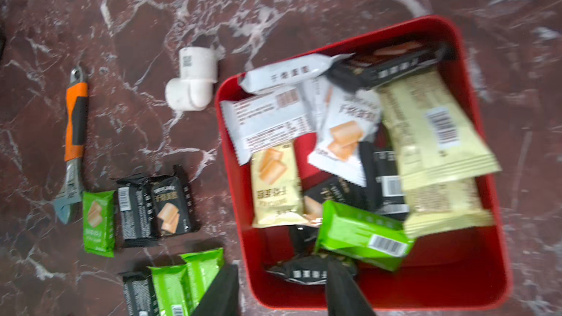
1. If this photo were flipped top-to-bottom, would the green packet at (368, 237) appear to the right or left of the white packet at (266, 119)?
right
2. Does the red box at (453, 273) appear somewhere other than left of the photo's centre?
yes
